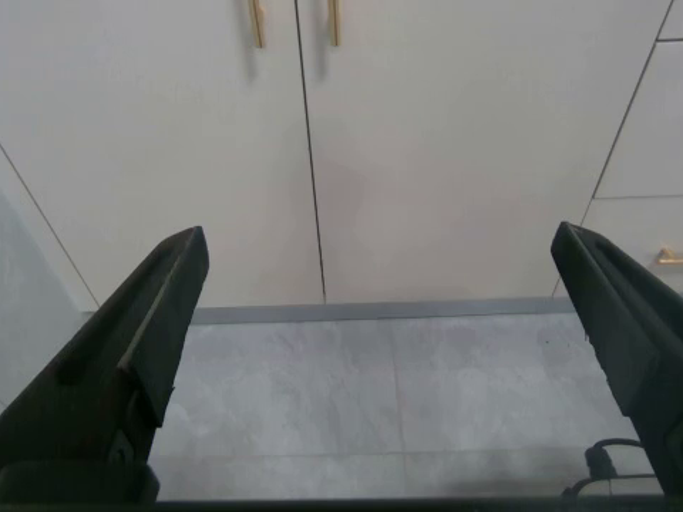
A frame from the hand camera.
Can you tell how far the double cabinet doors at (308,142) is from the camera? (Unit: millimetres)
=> 604 mm
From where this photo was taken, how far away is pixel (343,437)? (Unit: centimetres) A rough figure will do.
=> 79 cm
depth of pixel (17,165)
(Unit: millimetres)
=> 594 mm
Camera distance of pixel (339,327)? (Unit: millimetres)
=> 937 mm
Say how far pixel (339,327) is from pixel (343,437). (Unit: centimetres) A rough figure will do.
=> 22 cm
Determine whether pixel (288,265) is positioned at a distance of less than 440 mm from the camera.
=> no
